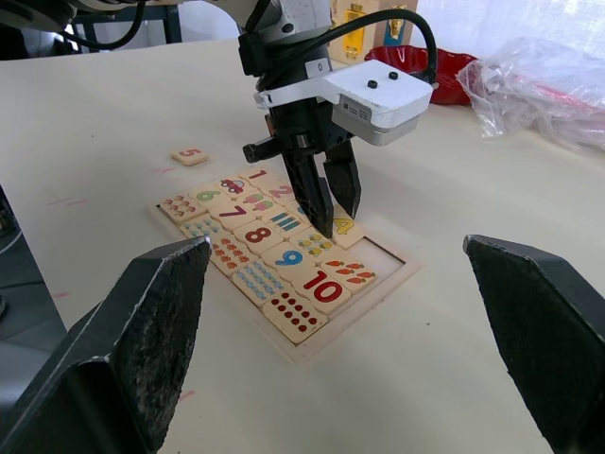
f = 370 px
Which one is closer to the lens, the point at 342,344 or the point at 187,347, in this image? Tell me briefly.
The point at 187,347.

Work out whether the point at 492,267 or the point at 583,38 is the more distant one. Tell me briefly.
The point at 583,38.

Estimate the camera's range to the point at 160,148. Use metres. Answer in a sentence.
It's roughly 0.412 meters from the lens.

